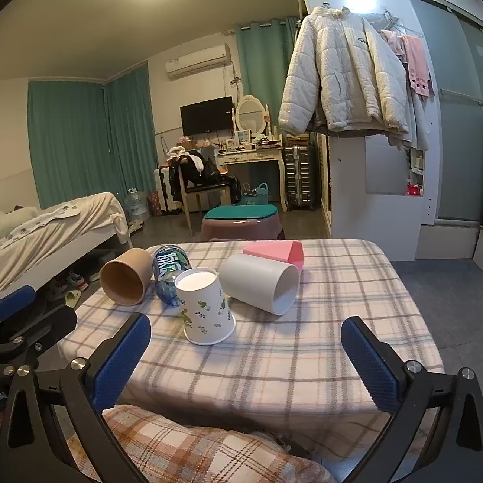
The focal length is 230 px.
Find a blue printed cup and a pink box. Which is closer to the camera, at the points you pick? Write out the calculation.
Blue printed cup: pixel (169, 273), depth ≈ 32.3 cm
Pink box: pixel (277, 253), depth ≈ 36.3 cm
Depths: 32.3 < 36.3
Answer: blue printed cup
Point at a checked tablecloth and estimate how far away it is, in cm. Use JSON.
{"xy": [284, 357], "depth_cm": 24.0}
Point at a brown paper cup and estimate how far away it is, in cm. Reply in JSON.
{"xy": [125, 276], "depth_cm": 41.8}
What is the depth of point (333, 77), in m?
0.769
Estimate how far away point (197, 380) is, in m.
0.220
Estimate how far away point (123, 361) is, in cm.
7.8
